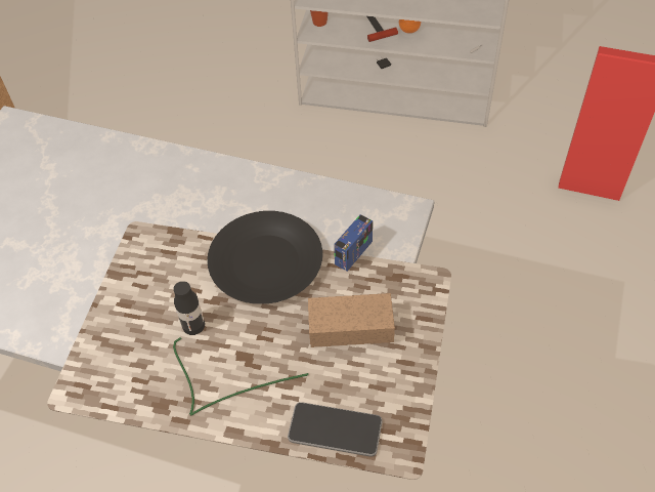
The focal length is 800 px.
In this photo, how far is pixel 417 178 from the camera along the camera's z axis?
2916 millimetres

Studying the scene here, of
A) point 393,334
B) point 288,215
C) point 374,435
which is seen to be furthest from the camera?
point 288,215

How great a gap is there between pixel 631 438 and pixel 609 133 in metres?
0.963

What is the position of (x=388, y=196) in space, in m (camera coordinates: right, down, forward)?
(0.129, -0.105, 1.695)

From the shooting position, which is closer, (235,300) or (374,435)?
(374,435)

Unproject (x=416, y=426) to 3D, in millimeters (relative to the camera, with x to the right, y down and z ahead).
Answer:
(152, 310, 1378)

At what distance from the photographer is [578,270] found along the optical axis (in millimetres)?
2652

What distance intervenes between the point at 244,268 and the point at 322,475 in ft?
3.003

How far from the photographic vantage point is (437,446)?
230.0 centimetres

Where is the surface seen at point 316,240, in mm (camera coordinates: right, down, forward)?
(-21, -11, 1598)

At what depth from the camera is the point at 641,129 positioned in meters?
2.548

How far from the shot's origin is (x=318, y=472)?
226.6 centimetres

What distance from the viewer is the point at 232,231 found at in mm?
1627

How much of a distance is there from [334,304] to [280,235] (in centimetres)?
23.2

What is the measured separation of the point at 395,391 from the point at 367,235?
32.3cm

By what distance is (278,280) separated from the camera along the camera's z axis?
1.566 m

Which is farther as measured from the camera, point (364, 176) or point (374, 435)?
point (364, 176)

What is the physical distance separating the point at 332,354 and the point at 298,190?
1.334 feet

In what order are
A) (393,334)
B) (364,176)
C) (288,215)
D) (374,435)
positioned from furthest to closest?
1. (364,176)
2. (288,215)
3. (393,334)
4. (374,435)

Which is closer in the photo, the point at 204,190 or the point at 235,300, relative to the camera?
the point at 235,300

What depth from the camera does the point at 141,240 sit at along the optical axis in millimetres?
1642

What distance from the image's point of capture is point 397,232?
1636 mm

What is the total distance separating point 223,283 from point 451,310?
1196 millimetres
